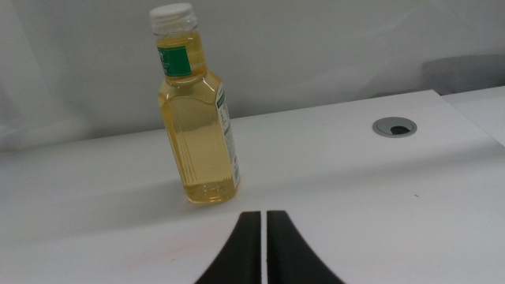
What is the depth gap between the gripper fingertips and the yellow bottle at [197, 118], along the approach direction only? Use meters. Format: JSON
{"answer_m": 0.22}
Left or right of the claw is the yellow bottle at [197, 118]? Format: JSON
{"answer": "left"}
